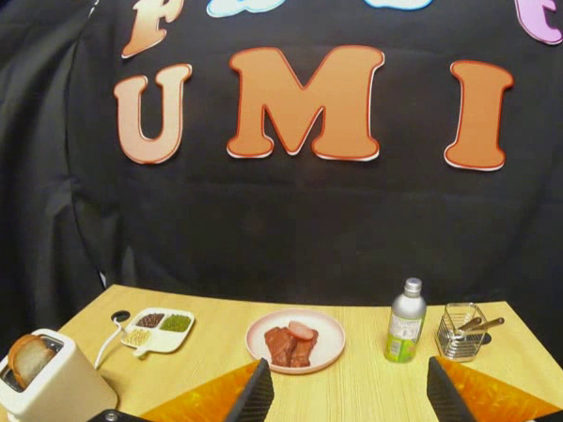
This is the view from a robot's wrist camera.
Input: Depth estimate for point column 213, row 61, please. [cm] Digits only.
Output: 72.9
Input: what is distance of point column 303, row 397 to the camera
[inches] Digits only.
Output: 16.9
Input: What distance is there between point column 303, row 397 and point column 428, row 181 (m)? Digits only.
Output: 0.591
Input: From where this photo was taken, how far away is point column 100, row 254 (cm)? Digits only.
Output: 102.2
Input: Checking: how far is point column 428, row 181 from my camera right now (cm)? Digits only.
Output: 66.2
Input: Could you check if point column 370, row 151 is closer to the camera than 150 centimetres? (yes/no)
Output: yes
